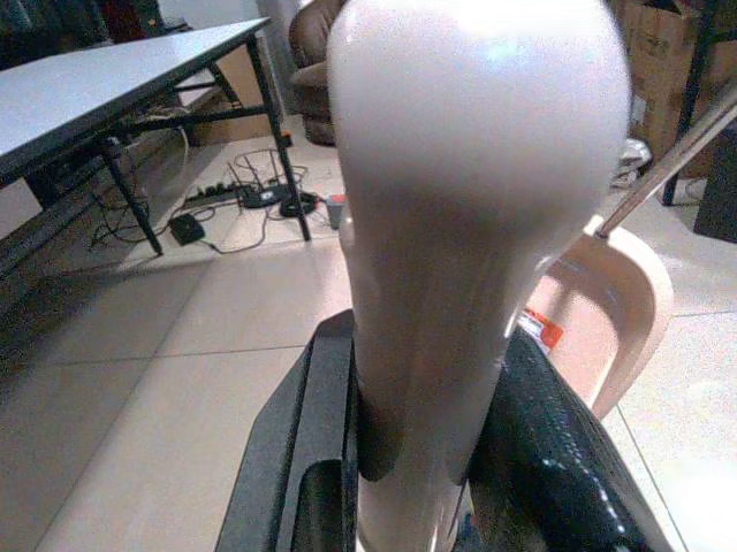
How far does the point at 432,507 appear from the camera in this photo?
0.263ft

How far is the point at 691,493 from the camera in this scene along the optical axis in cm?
73.7

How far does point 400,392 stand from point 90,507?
104.5cm

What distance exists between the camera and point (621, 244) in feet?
1.440

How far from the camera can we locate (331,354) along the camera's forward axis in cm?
7.4

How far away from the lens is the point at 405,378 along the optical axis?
0.059 meters

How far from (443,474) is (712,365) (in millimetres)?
1062

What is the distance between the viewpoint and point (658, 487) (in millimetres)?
753

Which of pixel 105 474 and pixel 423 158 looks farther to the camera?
pixel 105 474

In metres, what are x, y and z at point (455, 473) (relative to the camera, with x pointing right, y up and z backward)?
(0.013, -0.030, -0.073)

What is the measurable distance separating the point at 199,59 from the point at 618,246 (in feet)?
2.741

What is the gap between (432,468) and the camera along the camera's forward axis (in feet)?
0.228

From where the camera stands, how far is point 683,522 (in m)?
0.709

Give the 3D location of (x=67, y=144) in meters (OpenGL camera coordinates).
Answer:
(-0.374, 0.166, -0.576)

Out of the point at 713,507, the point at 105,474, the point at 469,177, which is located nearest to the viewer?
the point at 469,177

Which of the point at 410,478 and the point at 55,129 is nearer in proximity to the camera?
the point at 410,478

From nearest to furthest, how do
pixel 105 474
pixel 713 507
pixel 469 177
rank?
1. pixel 469 177
2. pixel 713 507
3. pixel 105 474

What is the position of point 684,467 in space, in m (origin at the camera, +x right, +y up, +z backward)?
(0.515, -0.311, -0.769)

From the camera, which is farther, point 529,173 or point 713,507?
point 713,507

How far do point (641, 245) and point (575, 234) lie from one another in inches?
17.24

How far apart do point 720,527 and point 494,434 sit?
2.867ft

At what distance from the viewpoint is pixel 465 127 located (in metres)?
0.051
